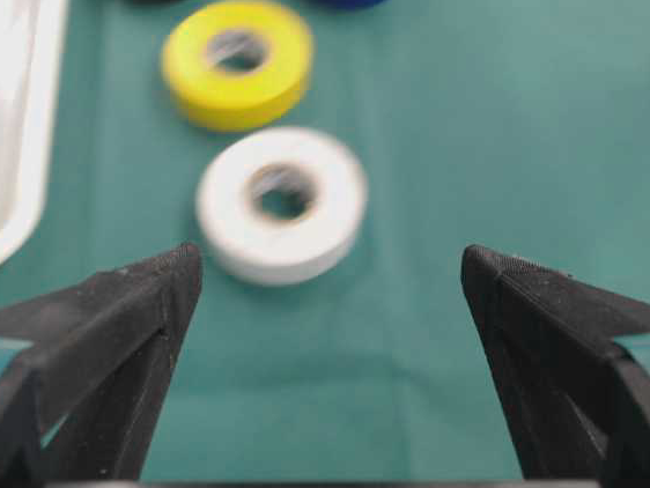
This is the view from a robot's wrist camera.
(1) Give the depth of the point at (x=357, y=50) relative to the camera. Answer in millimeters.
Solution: 430 mm from the camera.
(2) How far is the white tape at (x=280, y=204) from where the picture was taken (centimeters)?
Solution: About 37.1 cm from the camera.
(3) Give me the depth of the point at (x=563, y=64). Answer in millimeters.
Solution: Depth: 432 mm.
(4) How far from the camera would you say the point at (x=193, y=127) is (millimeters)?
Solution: The camera is 395 mm from the point at (x=193, y=127).
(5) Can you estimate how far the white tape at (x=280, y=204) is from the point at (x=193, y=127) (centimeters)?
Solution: It comes to 6.9 cm.
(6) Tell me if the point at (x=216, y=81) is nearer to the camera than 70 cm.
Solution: Yep
